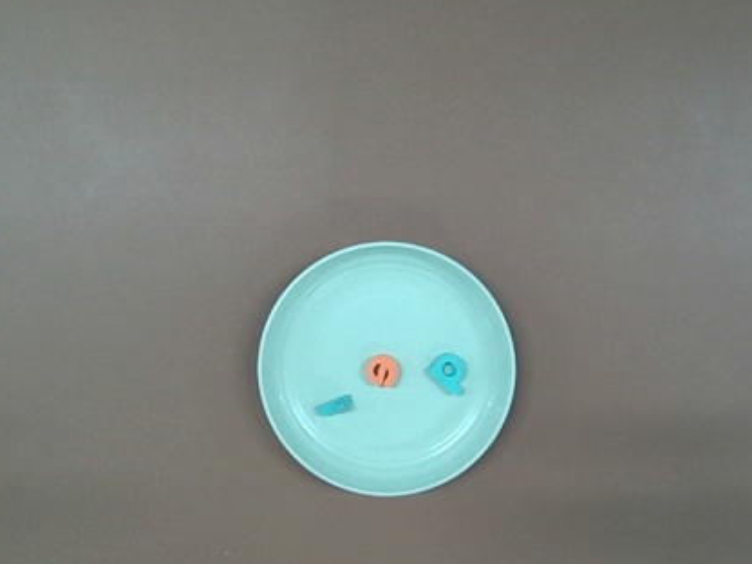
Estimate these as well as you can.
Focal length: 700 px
[request] Could a parallel gripper set to 0.09 meters close around the pale plate at <400, 300>?
[reply] No
[request] Find the distance between the pale plate at <400, 300> and the camera. Round it.
[reply] From the viewpoint of this photo, the pale plate at <400, 300> is 0.55 meters away.
